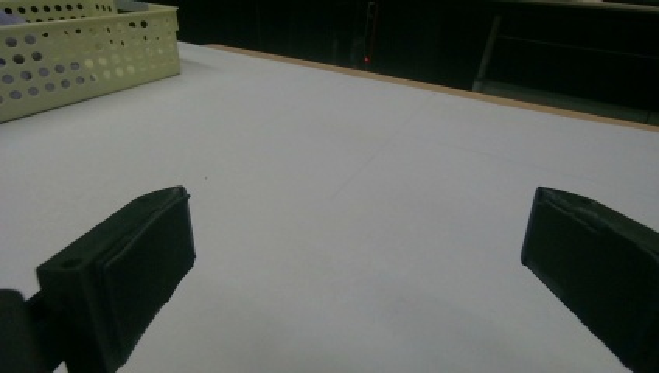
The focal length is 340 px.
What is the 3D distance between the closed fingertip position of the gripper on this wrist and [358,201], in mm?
127

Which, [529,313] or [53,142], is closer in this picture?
[529,313]

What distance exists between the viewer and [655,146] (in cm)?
33.6

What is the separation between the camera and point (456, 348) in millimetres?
149

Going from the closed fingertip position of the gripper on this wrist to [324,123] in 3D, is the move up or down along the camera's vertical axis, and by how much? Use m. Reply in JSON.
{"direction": "up", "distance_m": 0.071}

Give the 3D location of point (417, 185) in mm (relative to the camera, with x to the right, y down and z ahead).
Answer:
(68, 0, 259)

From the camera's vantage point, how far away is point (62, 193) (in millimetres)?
233

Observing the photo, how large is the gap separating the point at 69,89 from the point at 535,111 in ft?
1.742

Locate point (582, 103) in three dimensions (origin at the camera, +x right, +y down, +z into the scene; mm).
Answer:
(1057, -346, 1399)

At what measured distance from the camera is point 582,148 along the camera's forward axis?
1.070 ft

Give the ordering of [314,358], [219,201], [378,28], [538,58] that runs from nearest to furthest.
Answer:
1. [314,358]
2. [219,201]
3. [538,58]
4. [378,28]

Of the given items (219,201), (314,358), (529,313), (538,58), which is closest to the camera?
(314,358)

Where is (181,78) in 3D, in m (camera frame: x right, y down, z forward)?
(-0.201, -0.146, 0.457)

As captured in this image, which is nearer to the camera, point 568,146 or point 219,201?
point 219,201

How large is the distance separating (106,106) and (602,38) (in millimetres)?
1644

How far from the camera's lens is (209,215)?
8.65 inches

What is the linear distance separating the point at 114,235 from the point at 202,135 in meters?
0.273

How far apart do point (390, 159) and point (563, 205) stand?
0.708 ft

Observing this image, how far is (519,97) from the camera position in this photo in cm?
150.8

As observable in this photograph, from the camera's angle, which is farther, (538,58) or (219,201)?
(538,58)

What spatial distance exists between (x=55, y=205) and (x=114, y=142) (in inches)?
3.66

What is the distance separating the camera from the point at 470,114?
0.389 meters

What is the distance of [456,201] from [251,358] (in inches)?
6.80

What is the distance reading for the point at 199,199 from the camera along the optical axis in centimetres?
23.3

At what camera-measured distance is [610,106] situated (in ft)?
4.455

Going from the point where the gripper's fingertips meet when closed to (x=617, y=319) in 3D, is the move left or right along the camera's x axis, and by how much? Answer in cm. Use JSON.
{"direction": "right", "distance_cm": 4.8}

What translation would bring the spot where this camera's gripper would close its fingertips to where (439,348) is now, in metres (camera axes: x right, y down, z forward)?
(0.040, 0.066, 0.036)
